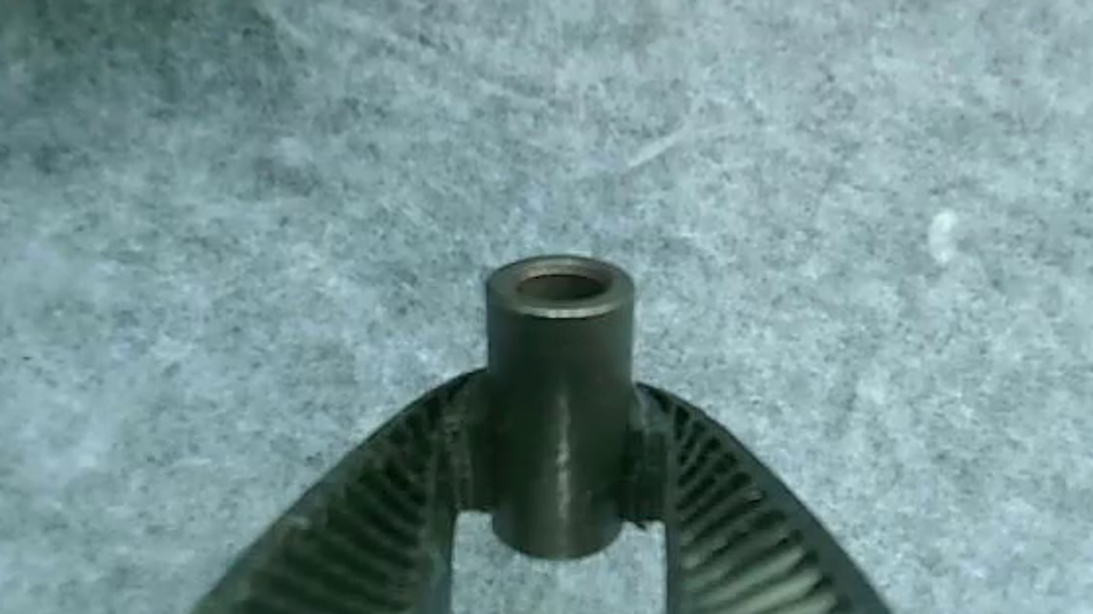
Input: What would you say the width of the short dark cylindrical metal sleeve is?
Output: About 18 millimetres.
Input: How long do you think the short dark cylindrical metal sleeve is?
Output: About 39 millimetres.
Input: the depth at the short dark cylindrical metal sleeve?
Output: About 104 millimetres.
